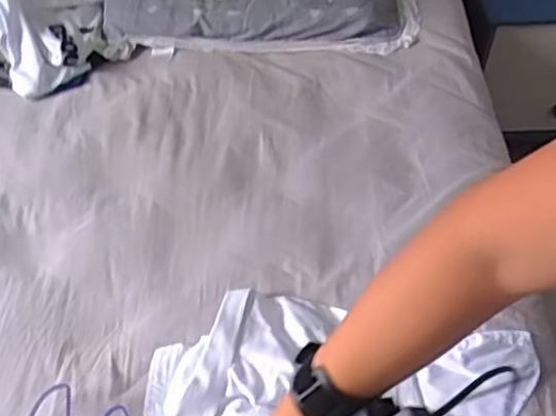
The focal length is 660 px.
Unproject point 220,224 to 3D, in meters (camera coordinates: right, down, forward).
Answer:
(-0.084, 0.024, 0.960)

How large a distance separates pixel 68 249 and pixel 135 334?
17.7 centimetres

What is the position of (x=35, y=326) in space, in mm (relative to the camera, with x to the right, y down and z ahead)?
(-319, 156, 871)

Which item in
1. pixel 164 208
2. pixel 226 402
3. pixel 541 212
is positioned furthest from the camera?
pixel 164 208

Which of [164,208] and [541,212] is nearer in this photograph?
[541,212]

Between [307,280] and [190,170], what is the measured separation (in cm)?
26.2

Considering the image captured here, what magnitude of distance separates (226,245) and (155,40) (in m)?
0.443

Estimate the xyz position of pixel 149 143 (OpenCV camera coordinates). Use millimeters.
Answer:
(-205, -102, 1048)

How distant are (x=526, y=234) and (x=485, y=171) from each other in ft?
2.270

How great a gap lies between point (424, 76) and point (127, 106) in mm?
497

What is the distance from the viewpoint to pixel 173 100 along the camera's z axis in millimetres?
1111

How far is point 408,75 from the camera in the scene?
112.0cm

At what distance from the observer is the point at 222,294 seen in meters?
0.891

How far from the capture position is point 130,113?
1.084m

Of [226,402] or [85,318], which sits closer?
[226,402]

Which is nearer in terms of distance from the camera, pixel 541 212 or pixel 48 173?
pixel 541 212

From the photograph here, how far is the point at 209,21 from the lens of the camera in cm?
116.6

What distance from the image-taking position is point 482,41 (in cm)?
125.2

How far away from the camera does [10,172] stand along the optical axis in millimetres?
1014

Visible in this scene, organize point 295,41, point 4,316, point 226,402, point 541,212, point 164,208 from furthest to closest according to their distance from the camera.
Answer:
point 295,41
point 164,208
point 4,316
point 226,402
point 541,212

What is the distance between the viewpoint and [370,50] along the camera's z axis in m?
1.158

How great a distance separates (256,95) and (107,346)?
0.488 metres

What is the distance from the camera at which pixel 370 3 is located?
1.146 m
